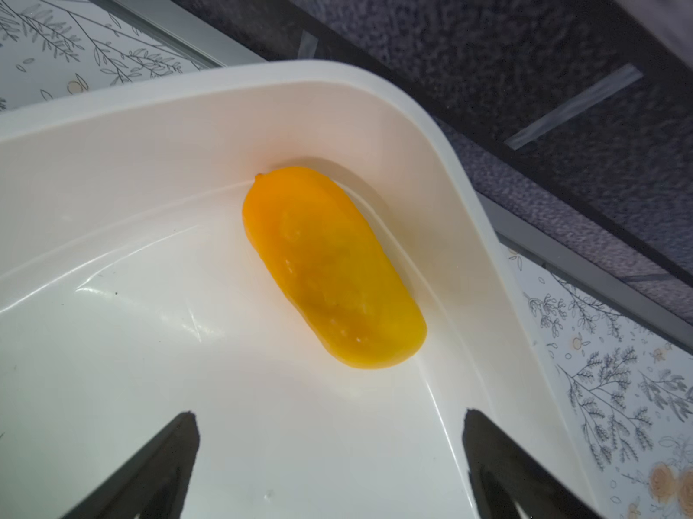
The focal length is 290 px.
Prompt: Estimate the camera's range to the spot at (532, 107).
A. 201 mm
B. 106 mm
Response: A. 201 mm

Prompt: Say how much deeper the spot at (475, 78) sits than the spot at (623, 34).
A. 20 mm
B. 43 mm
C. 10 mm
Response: B. 43 mm

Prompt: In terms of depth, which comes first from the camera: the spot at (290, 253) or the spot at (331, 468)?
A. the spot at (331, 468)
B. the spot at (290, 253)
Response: B. the spot at (290, 253)

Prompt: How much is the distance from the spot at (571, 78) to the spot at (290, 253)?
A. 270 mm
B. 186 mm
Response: B. 186 mm

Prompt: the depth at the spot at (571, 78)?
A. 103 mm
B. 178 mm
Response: B. 178 mm

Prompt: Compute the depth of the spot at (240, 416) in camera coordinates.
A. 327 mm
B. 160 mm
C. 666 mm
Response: B. 160 mm

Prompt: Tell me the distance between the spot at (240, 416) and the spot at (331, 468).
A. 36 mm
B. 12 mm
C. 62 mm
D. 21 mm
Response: C. 62 mm

